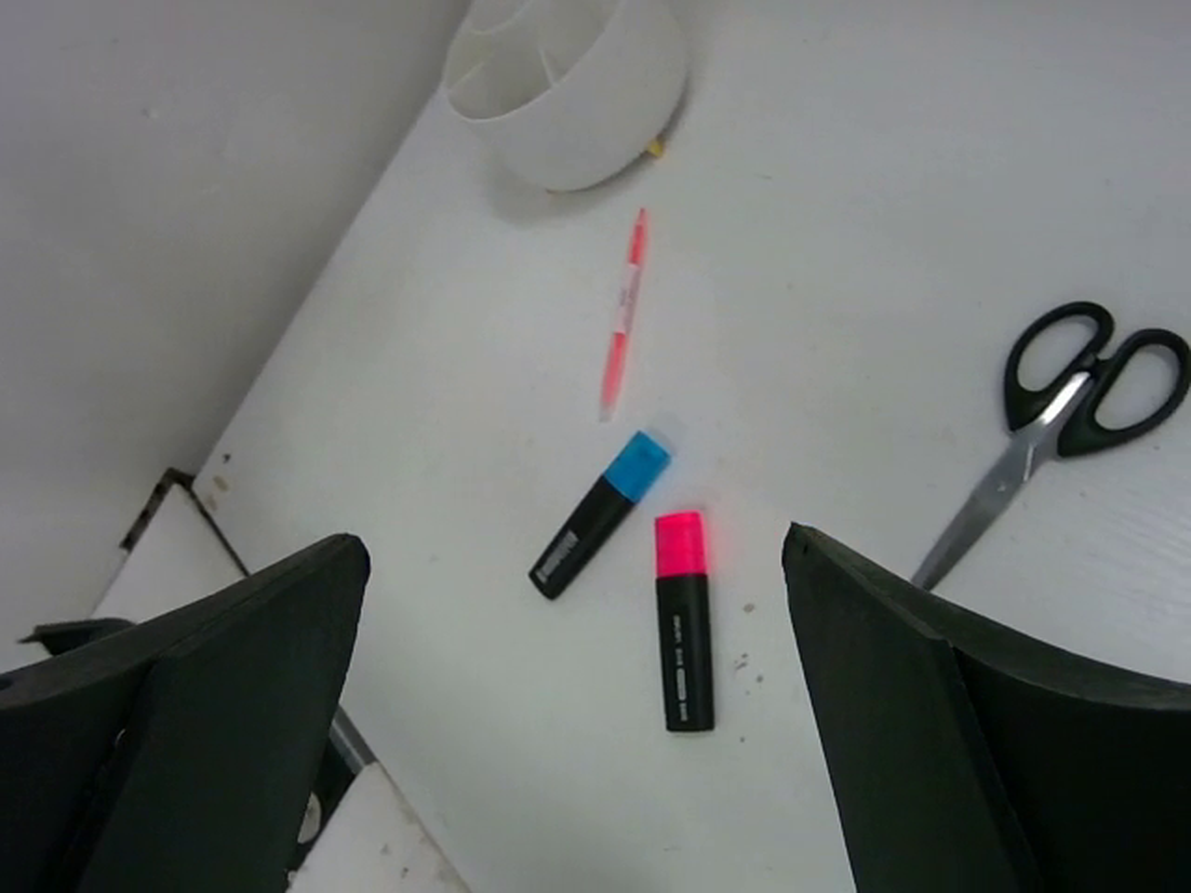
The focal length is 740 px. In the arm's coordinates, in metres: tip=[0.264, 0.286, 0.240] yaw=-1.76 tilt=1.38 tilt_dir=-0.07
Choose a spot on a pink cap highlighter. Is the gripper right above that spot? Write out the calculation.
Pink cap highlighter: at (683, 620)
Going straight down, the gripper lands at: (860, 690)
Gap right in the image ≈ -0.072 m
Gap up in the image ≈ 0.037 m
Image right, in the arm's axes = (cos(yaw), sin(yaw)) = (cos(-1.76), sin(-1.76)) = (-0.188, -0.982)
Image up, in the arm's axes = (-sin(yaw), cos(yaw)) = (0.982, -0.188)
Move = gap right × image right + gap up × image up = -0.072 × (-0.188, -0.982) + 0.037 × (0.982, -0.188) = (0.050, 0.064) m
New position = tip + move = (0.264, 0.286) + (0.050, 0.064) = (0.314, 0.350) m
Length of the move = √(0.050² + 0.064²) = 0.081 m
Lined up (within 0.02 m)? 0.081 ≥ 0.02, so no
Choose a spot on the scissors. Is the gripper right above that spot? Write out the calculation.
Scissors: at (1061, 417)
Going straight down, the gripper lands at: (860, 690)
Gap right in the image ≈ 0.101 m
Gap up in the image ≈ 0.096 m
Image right, in the arm's axes = (cos(yaw), sin(yaw)) = (cos(-1.76), sin(-1.76)) = (-0.188, -0.982)
Image up, in the arm's axes = (-sin(yaw), cos(yaw)) = (0.982, -0.188)
Move = gap right × image right + gap up × image up = 0.101 × (-0.188, -0.982) + 0.096 × (0.982, -0.188) = (0.075, -0.117) m
New position = tip + move = (0.264, 0.286) + (0.075, -0.117) = (0.339, 0.169) m
Length of the move = √(0.075² + (-0.117)²) = 0.139 m
Lined up (within 0.02 m)? 0.139 ≥ 0.02, so no
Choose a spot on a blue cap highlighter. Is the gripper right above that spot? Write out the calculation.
Blue cap highlighter: at (602, 514)
Going straight down, the gripper lands at: (860, 690)
Gap right in the image ≈ -0.117 m
Gap up in the image ≈ 0.101 m
Image right, in the arm's axes = (cos(yaw), sin(yaw)) = (cos(-1.76), sin(-1.76)) = (-0.188, -0.982)
Image up, in the arm's axes = (-sin(yaw), cos(yaw)) = (0.982, -0.188)
Move = gap right × image right + gap up × image up = -0.117 × (-0.188, -0.982) + 0.101 × (0.982, -0.188) = (0.121, 0.096) m
New position = tip + move = (0.264, 0.286) + (0.121, 0.096) = (0.385, 0.382) m
Length of the move = √(0.121² + 0.096²) = 0.154 m
Lined up (within 0.02 m)? 0.154 ≥ 0.02, so no
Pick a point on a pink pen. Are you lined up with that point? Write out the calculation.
Pink pen: at (624, 309)
Going straight down, the gripper lands at: (860, 690)
Gap right in the image ≈ -0.102 m
Gap up in the image ≈ 0.235 m
Image right, in the arm's axes = (cos(yaw), sin(yaw)) = (cos(-1.76), sin(-1.76)) = (-0.188, -0.982)
Image up, in the arm's axes = (-sin(yaw), cos(yaw)) = (0.982, -0.188)
Move = gap right × image right + gap up × image up = -0.102 × (-0.188, -0.982) + 0.235 × (0.982, -0.188) = (0.250, 0.056) m
New position = tip + move = (0.264, 0.286) + (0.250, 0.056) = (0.514, 0.342) m
Length of the move = √(0.250² + 0.056²) = 0.256 m
Lined up (within 0.02 m)? 0.256 ≥ 0.02, so no
